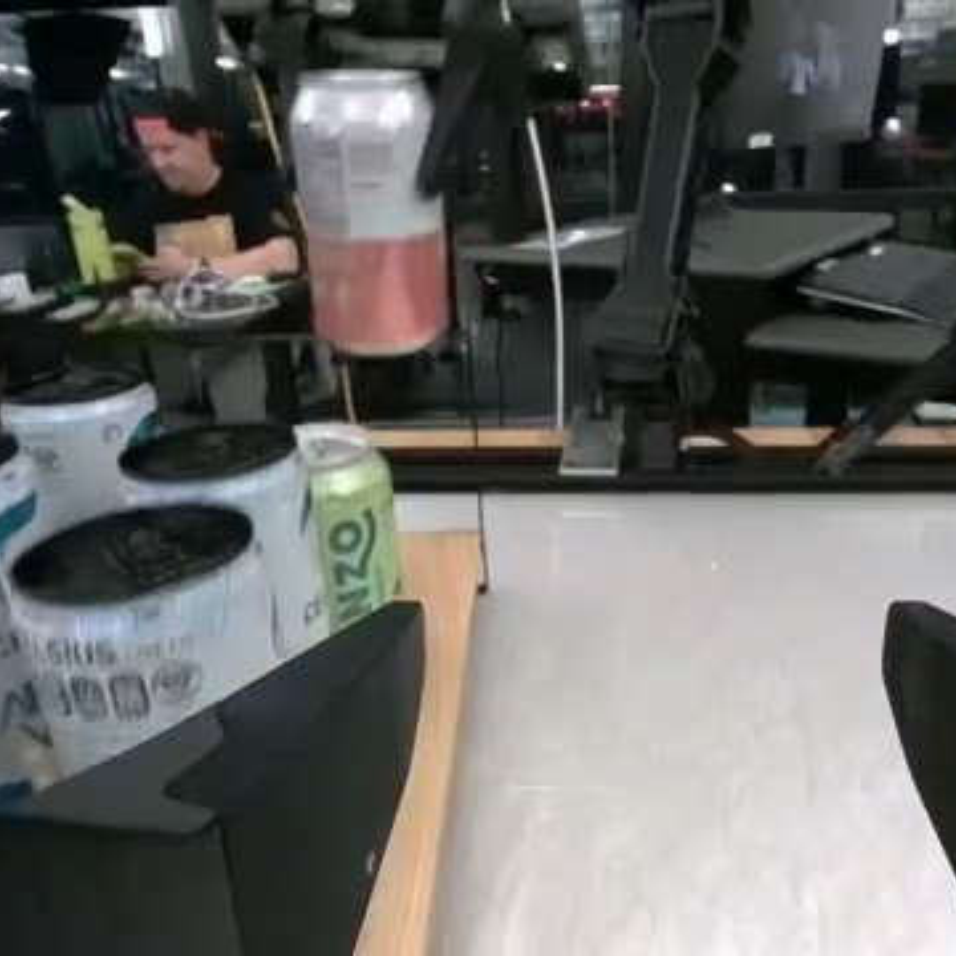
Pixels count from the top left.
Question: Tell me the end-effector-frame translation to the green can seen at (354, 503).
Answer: Left by 102 mm; down by 74 mm; forward by 240 mm.

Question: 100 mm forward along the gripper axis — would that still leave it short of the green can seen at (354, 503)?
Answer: Yes.

